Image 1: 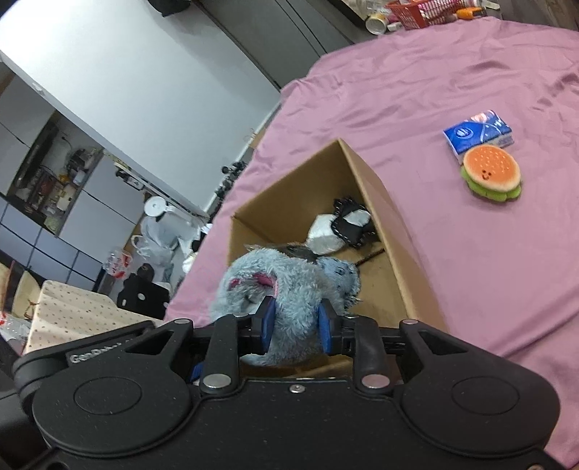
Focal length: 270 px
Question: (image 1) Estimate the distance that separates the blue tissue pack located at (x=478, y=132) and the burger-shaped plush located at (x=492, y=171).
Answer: 2.4 inches

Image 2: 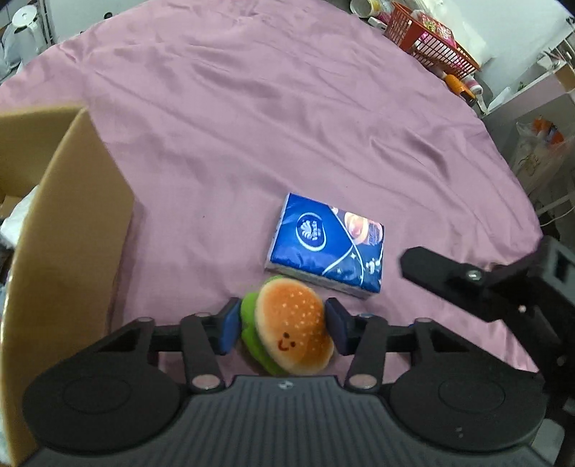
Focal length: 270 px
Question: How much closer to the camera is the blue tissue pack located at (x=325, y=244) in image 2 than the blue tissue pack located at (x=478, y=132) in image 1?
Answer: 2.5 inches

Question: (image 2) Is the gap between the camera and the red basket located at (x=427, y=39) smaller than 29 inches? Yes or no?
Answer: yes

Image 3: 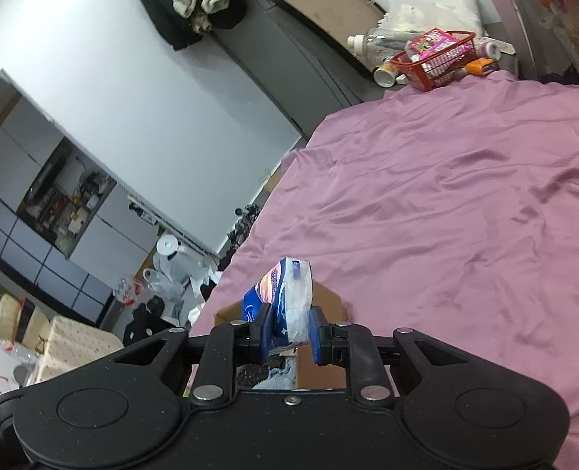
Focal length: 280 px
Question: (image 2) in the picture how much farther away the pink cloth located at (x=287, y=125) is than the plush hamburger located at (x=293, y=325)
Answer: 3.3 inches

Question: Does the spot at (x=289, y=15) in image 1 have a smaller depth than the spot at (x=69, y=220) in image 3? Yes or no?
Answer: yes

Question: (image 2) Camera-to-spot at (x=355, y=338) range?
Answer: 3.8 inches

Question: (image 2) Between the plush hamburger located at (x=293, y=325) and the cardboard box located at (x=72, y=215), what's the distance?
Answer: 4.4 inches

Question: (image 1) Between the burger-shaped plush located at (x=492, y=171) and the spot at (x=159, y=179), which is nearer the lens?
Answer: the burger-shaped plush located at (x=492, y=171)

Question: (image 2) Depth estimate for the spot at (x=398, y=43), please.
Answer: 13.8 inches

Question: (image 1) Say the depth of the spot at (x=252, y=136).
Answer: 59.6 inches

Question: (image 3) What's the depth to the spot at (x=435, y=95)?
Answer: 17.6 inches

